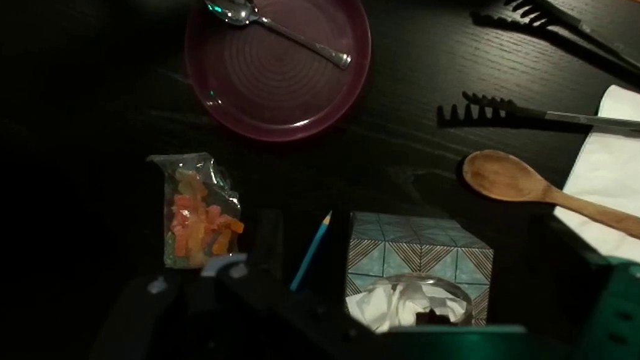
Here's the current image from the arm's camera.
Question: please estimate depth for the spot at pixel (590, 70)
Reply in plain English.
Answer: The scene depth at the spot at pixel (590, 70) is 453 mm.

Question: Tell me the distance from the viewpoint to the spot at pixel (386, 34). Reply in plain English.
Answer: The distance from the camera to the spot at pixel (386, 34) is 462 mm.

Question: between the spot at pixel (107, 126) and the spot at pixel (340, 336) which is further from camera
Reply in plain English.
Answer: Out of the spot at pixel (107, 126) and the spot at pixel (340, 336), the one further from the camera is the spot at pixel (107, 126).

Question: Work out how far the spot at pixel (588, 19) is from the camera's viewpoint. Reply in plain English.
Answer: The scene depth at the spot at pixel (588, 19) is 450 mm.

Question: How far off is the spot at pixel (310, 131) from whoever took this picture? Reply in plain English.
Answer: Measured from the camera, the spot at pixel (310, 131) is 458 mm away.

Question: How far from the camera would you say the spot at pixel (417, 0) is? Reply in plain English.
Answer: The distance between the lens and the spot at pixel (417, 0) is 458 mm.

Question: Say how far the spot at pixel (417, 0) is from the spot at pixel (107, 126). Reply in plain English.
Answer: The straight-line distance between the spot at pixel (417, 0) and the spot at pixel (107, 126) is 349 mm.

